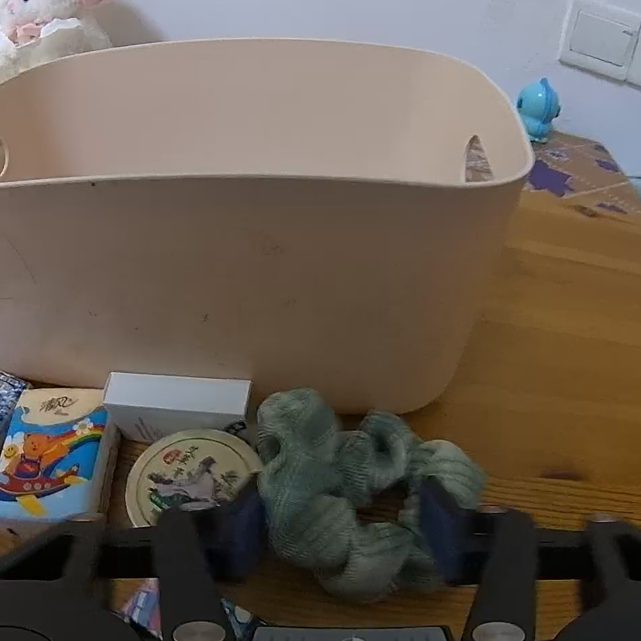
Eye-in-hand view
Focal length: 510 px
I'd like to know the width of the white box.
The white box: about 2.2 cm.
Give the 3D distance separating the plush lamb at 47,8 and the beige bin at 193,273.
Just about 48.5 cm.
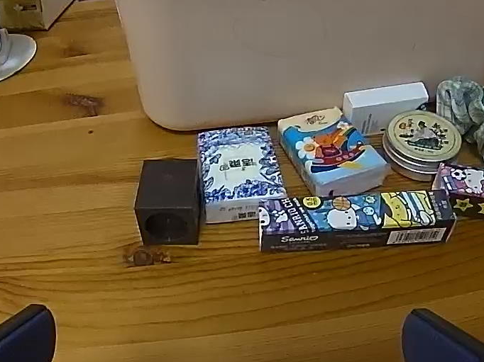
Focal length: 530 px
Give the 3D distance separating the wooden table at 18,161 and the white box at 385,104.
Just about 26.1 cm.
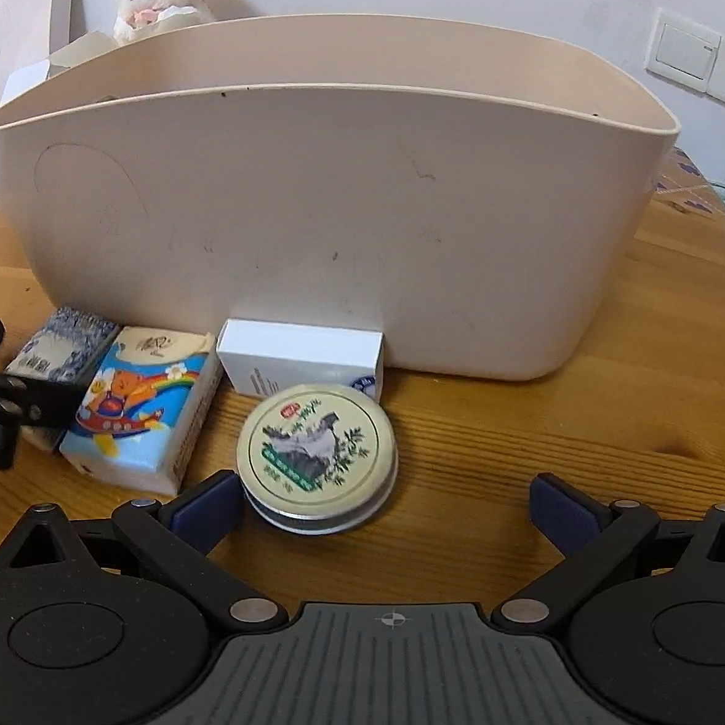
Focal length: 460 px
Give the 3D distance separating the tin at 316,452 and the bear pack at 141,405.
Just about 6.8 cm.
